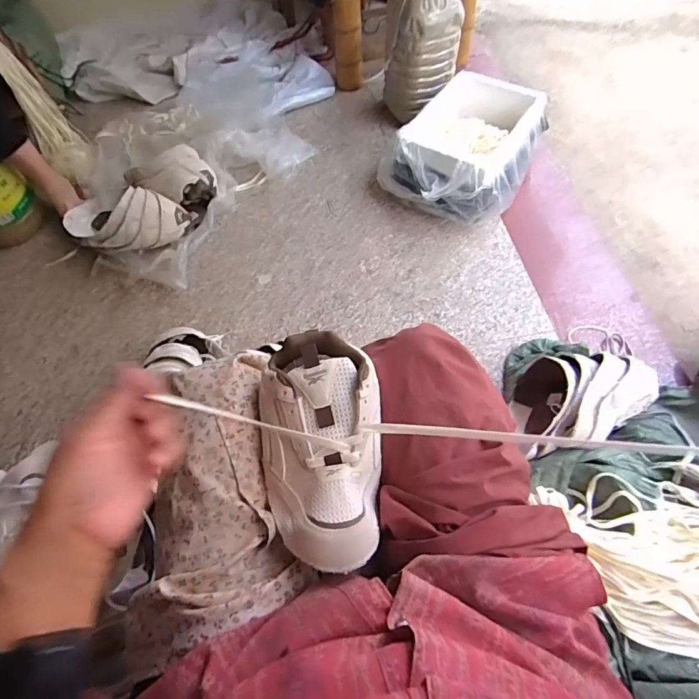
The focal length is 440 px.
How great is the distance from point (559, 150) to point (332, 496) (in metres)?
1.278

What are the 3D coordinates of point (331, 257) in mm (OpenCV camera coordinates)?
(-45, -233, 1105)

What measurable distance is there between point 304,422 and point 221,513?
0.350 ft

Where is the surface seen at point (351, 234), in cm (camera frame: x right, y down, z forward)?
(0.4, -29.8, 113.4)

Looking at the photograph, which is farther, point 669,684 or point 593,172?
point 593,172

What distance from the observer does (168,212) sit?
1081 mm

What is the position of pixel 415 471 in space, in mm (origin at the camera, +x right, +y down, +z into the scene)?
(60, 111, 399)

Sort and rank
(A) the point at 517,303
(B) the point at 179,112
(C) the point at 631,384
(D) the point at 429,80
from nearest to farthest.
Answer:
1. (C) the point at 631,384
2. (A) the point at 517,303
3. (D) the point at 429,80
4. (B) the point at 179,112

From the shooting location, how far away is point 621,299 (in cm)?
100.4

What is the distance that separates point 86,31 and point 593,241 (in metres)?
2.005

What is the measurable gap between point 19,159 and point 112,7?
113.4cm

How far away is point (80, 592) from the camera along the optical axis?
0.868ft

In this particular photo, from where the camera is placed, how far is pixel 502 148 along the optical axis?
1.101 m

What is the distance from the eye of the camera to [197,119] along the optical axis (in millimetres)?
1355

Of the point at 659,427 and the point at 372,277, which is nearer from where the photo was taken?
the point at 659,427

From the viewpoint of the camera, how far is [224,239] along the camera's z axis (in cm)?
115.3

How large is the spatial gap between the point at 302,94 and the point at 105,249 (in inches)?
33.24

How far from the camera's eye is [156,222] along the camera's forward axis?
106.0 centimetres

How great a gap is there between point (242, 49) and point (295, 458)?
1645 millimetres

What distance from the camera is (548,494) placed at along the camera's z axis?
2.186 feet

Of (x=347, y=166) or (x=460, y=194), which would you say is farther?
(x=347, y=166)

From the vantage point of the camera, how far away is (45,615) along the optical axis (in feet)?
0.821

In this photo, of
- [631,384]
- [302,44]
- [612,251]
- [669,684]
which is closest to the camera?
[669,684]
